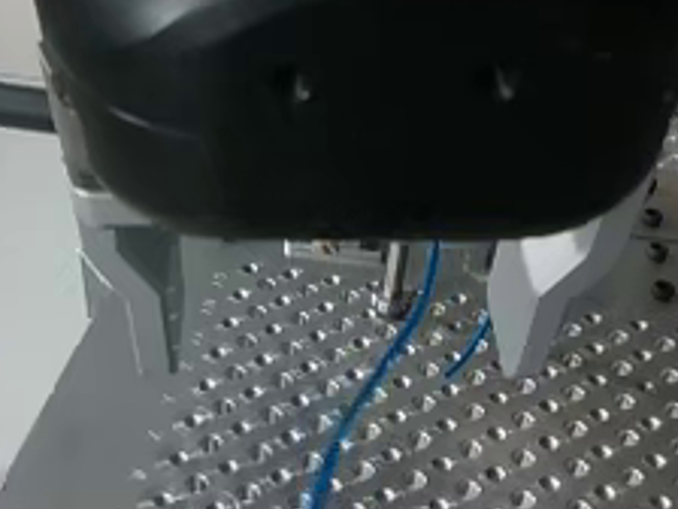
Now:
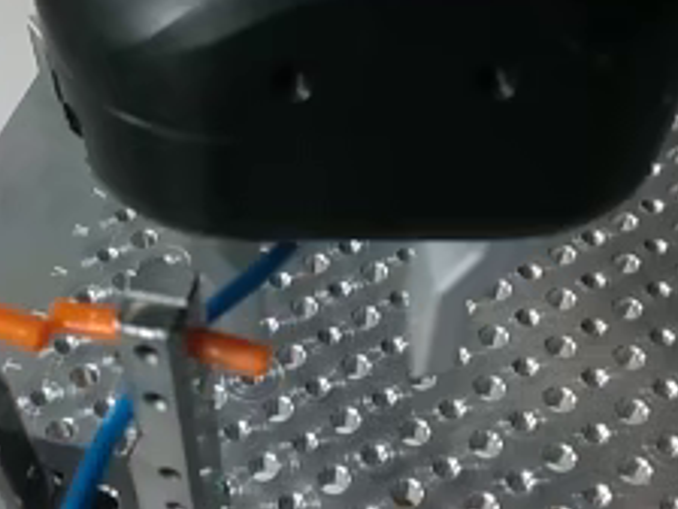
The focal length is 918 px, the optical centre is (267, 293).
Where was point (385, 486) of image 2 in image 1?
out of view
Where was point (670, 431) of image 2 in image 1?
out of view
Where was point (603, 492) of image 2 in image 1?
out of view
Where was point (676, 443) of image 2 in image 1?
out of view
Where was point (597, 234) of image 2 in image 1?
[610, 488]
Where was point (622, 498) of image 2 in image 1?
out of view
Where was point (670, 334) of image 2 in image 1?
out of view
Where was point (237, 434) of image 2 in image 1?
out of view
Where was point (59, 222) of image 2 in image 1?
[122, 465]
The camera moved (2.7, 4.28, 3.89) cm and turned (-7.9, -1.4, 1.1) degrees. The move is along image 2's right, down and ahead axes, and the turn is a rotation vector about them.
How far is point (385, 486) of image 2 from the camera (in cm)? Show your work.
Same point in image 1: out of view, so can't triangulate
Depth by eye ~ 25.2 cm
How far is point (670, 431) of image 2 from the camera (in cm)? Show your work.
Same point in image 1: out of view, so can't triangulate
Depth by eye ~ 26.2 cm
